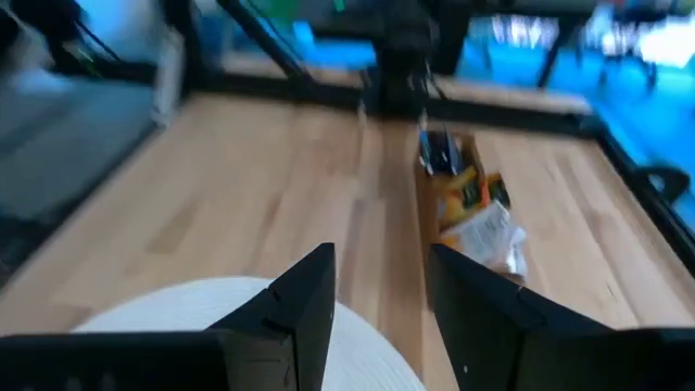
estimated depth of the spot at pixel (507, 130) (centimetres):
61.6
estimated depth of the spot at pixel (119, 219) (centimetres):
40.6
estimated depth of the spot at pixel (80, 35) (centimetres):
62.0
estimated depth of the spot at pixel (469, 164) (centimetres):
45.9
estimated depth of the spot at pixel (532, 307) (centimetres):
6.5
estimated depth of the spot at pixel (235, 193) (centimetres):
45.4
